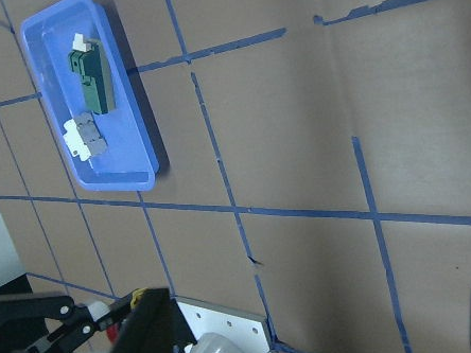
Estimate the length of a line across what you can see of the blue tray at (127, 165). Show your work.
Actual size ~ 33.4 cm
Opposite edges: (55, 5), (121, 189)
Size in pixels = sqrt((121 - 55)**2 + (189 - 5)**2) = 195 px
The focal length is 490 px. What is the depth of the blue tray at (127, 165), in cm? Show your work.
Depth = focal length * actual size / size in pixels = 490 * 33.4 / 195 = 83.9 cm
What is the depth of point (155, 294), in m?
0.14
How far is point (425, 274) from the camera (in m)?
0.57
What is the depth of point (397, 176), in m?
0.55
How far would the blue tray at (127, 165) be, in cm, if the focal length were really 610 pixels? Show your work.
Depth = focal length * actual size / size in pixels = 610 * 33.4 / 195 = 104.5 cm
